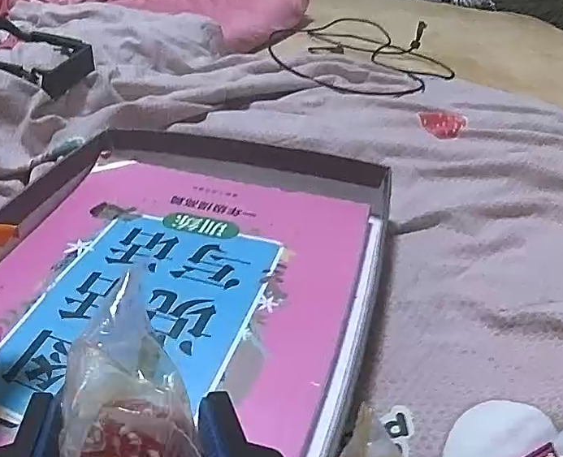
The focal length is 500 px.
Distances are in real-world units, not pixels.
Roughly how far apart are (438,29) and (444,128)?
71.4 cm

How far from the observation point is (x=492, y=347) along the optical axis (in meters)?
0.24

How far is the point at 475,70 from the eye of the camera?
78.6 centimetres

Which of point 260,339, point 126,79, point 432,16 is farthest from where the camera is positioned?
point 432,16

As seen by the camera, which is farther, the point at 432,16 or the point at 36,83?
the point at 432,16

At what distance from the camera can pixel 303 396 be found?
0.704 ft

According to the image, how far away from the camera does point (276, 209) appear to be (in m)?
0.34

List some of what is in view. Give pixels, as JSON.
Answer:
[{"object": "thin cable", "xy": [366, 48]}, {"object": "box", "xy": [378, 230]}]

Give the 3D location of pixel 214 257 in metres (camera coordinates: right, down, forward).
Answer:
(-0.039, 0.017, 0.292)

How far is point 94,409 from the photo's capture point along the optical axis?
9.7cm

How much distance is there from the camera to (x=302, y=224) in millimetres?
323

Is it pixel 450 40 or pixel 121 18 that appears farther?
pixel 450 40

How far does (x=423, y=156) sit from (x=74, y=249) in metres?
0.29

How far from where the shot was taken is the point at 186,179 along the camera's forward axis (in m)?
0.36

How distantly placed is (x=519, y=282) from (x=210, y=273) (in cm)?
19.4

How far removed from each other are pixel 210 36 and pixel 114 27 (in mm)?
143

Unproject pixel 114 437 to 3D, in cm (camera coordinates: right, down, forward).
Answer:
(-3.3, 4.3, 9.2)

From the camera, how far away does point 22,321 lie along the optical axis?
0.24 meters
